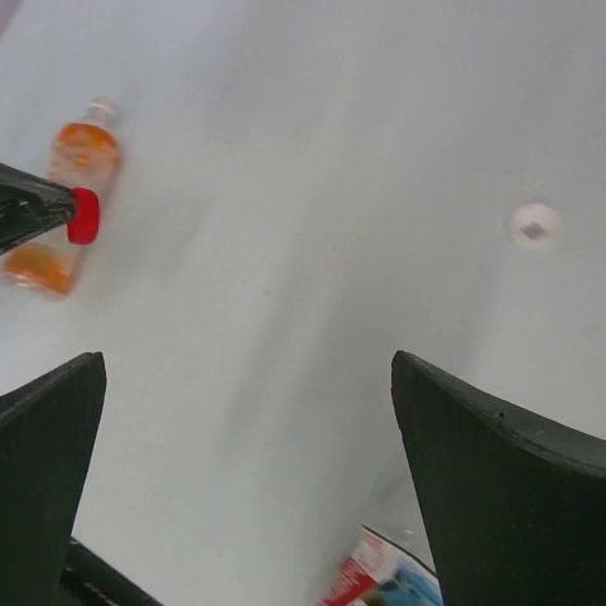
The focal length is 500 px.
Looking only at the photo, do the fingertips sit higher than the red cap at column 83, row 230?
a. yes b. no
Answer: b
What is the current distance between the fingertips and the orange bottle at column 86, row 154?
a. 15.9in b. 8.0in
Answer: a
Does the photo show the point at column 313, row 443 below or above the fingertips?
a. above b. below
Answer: b
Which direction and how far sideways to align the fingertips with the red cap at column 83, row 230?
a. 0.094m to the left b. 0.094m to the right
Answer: a
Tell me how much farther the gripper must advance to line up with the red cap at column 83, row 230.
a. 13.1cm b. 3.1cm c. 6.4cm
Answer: a
